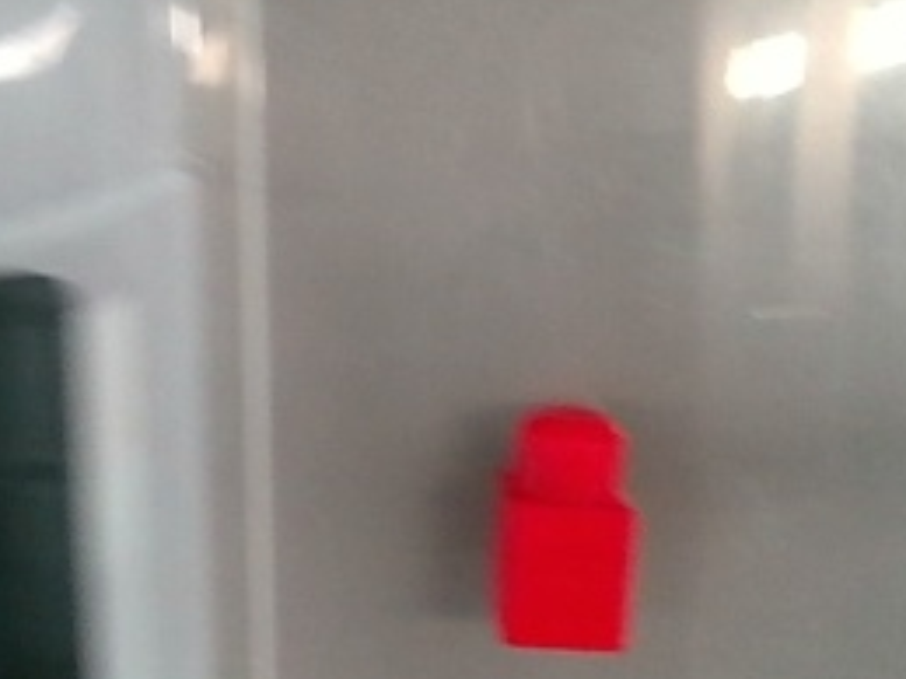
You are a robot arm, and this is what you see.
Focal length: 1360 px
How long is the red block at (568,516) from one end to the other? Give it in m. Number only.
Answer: 0.060
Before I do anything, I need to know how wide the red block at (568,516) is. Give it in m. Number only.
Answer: 0.033
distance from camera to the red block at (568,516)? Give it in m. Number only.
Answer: 0.328
